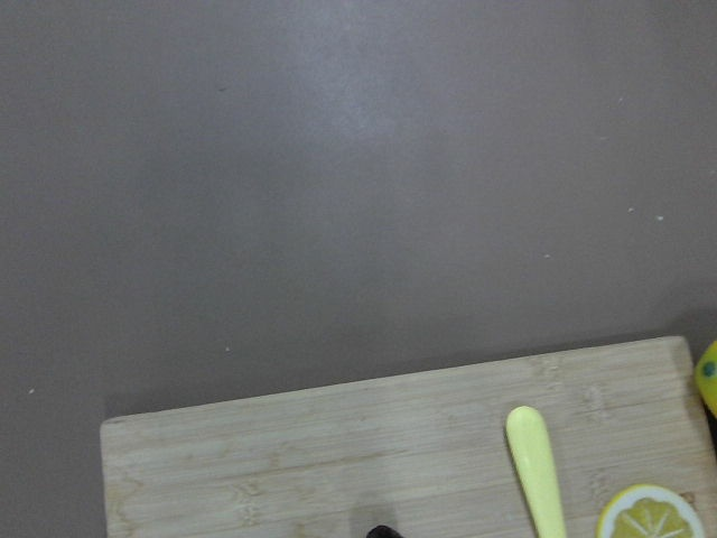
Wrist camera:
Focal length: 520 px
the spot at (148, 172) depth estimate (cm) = 32
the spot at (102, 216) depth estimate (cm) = 31
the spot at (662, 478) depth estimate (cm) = 29
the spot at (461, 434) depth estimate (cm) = 28
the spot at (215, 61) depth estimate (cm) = 33
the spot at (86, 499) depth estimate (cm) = 28
